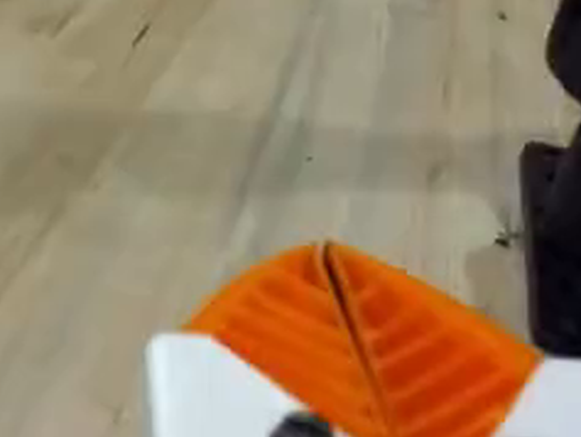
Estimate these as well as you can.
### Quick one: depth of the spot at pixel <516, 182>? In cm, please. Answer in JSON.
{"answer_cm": 59.3}

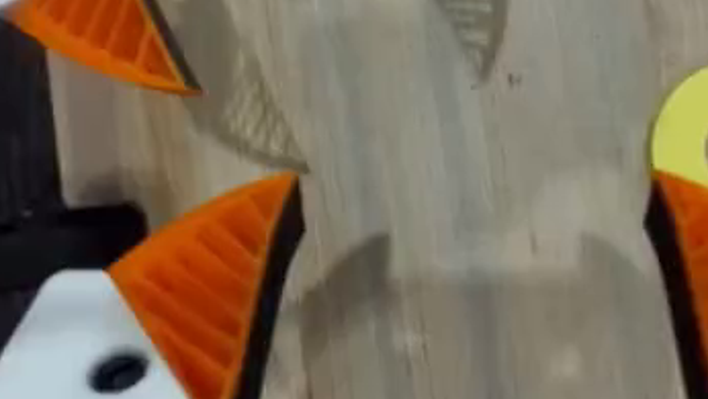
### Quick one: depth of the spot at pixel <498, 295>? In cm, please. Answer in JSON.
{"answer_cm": 37.5}

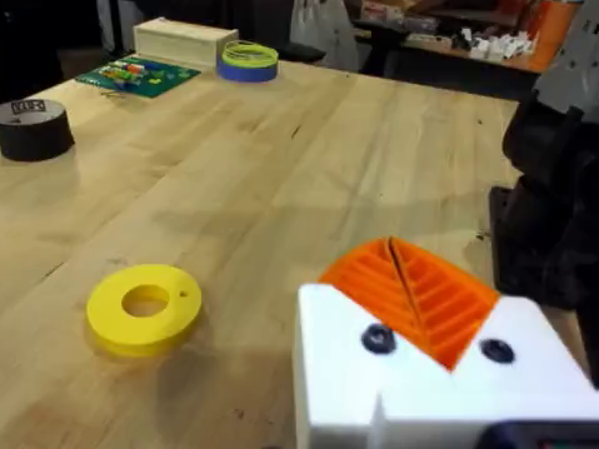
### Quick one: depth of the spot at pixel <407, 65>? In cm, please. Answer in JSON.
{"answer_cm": 183.3}

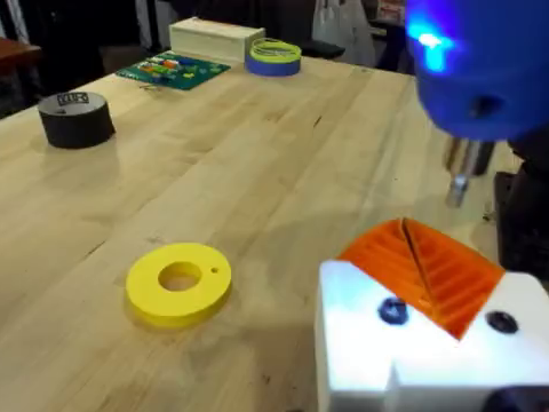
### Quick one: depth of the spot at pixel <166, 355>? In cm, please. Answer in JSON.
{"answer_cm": 32.3}

